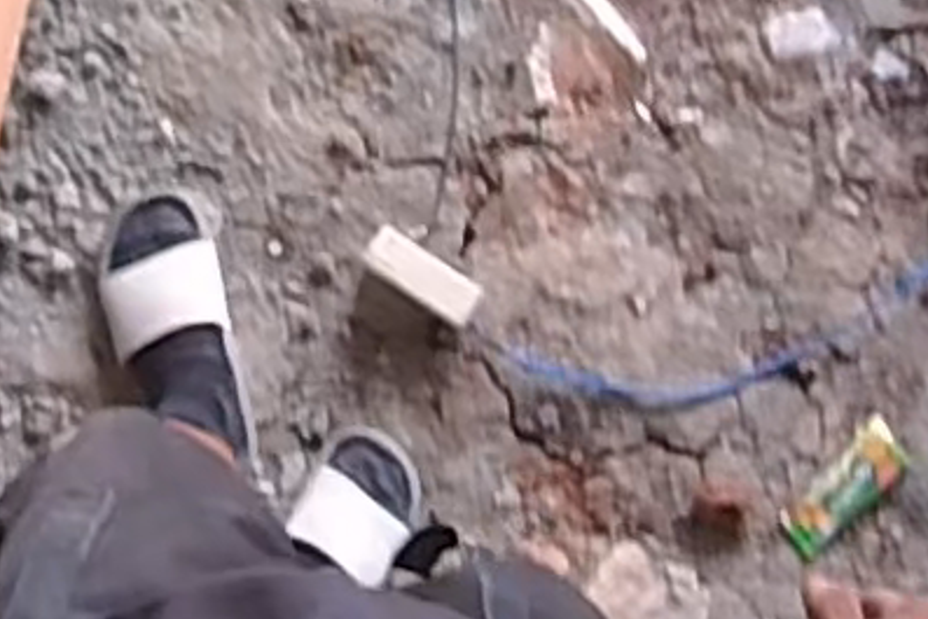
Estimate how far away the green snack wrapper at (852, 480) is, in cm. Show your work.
Endpoints: (896, 435), (796, 555)
Actual size: about 15.1 cm
Size in the image = sqrt((896 - 796)^2 + (555 - 435)^2) = 156 px
Focal length: about 1420 px
Distance from the camera = focal length * actual size / size in the image = 1420 * 15.1 / 156 = 137.4 cm
